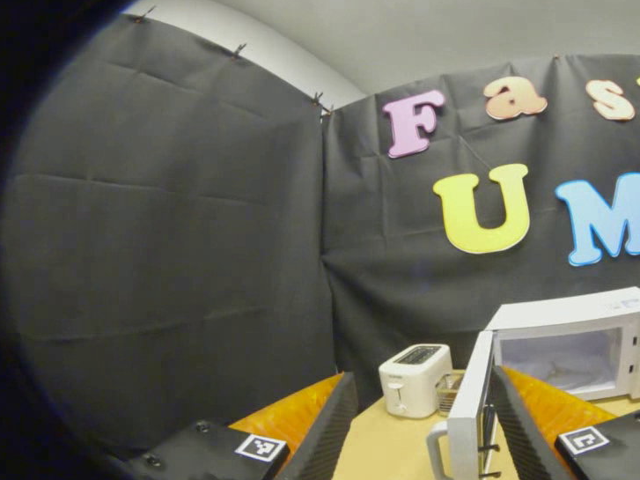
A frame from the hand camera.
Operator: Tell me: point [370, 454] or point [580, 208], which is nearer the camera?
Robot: Point [370, 454]
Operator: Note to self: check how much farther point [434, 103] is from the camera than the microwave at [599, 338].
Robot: 66.1 cm
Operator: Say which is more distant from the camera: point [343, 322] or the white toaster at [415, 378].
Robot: Point [343, 322]
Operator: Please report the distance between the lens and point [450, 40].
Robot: 173.5 cm
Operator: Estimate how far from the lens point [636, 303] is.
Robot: 30.0 cm
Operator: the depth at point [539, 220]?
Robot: 71.8 cm
